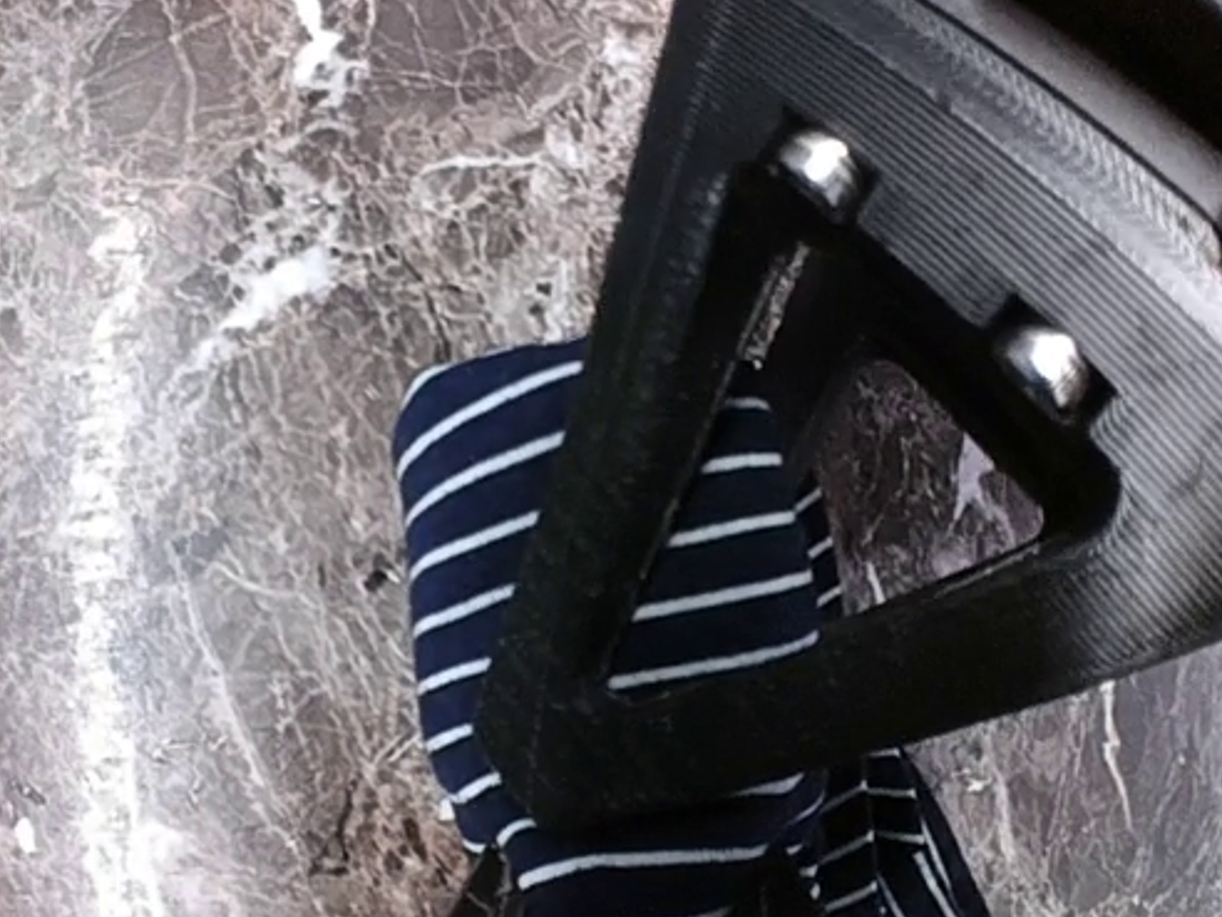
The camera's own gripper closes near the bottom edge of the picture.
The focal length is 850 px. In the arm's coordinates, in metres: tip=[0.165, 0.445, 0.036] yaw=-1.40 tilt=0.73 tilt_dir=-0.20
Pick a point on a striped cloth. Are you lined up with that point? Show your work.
Striped cloth: at (627, 900)
Spot straight below the gripper: (626, 911)
Offset right in the picture ≈ -0.005 m
Offset up in the picture ≈ 0.006 m
Picture right, in the arm's axes = (cos(yaw), sin(yaw)) = (cos(-1.40), sin(-1.40)) = (0.170, -0.985)
Picture up, in the arm's axes = (-sin(yaw), cos(yaw)) = (0.985, 0.170)
Move = offset right × picture right + offset up × picture up = -0.005 × (0.170, -0.985) + 0.006 × (0.985, 0.170) = (0.005, 0.006) m
Target = tip + move = (0.165, 0.445) + (0.005, 0.006) = (0.170, 0.451) m
Length of the move = √(0.005² + 0.006²) = 0.008 m
Lined up (within 0.02 m)? 0.008 < 0.02, so yes
